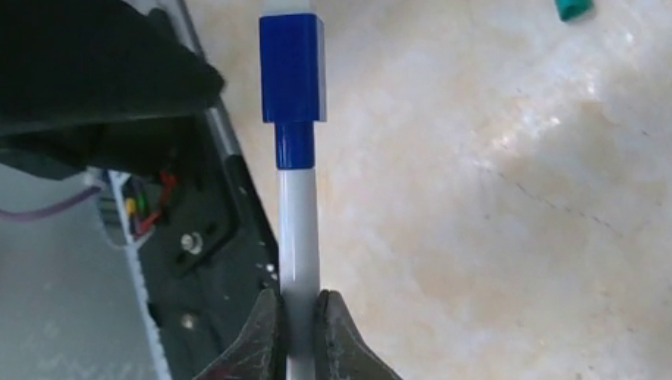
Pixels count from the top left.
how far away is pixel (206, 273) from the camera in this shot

The depth is 40.1cm.

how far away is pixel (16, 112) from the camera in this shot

The depth is 17.8cm.

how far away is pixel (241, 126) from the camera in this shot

The depth is 40.4cm.

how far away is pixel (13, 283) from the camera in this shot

The depth is 58.4cm.

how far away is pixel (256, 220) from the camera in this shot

The depth is 38.1cm.

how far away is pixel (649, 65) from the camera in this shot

The depth is 24.5cm.

